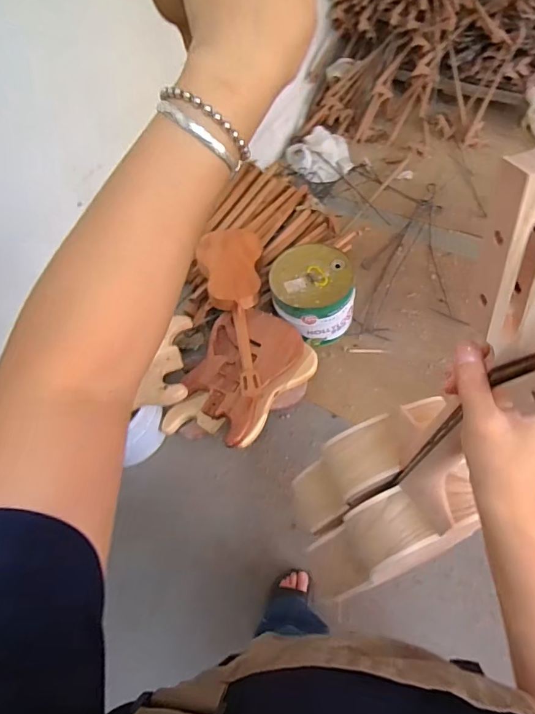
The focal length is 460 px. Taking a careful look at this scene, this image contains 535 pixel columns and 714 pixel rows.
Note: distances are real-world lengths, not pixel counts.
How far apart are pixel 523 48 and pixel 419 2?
0.517 meters

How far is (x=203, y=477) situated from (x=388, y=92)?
1861 millimetres

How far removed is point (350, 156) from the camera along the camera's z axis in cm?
209.2

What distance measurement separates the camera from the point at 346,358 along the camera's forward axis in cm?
160.7

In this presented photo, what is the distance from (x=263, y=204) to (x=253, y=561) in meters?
1.322

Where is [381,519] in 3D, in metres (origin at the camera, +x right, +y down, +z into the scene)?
(0.114, 0.162, 0.452)

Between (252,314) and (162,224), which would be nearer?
(162,224)

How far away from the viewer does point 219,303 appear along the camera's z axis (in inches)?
61.62

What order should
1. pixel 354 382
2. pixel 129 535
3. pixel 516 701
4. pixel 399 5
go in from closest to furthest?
pixel 516 701 < pixel 129 535 < pixel 354 382 < pixel 399 5

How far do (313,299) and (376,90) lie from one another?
1.189 metres

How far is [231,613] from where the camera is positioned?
1352mm

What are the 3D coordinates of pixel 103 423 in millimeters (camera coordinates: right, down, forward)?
(-83, 34, 247)

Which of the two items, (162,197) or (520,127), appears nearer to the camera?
(162,197)

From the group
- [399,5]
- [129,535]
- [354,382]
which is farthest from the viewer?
[399,5]

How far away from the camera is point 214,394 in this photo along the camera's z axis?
4.898 feet

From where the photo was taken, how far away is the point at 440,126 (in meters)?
2.030

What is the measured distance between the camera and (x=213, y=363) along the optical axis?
1.552 m

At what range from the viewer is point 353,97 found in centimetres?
206.1

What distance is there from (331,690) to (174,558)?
123.8 centimetres

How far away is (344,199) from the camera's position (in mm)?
2005

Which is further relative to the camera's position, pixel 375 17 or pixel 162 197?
pixel 375 17

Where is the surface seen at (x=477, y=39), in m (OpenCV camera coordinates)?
(0.953, -1.443, 1.971)

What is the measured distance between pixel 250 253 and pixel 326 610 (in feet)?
3.766
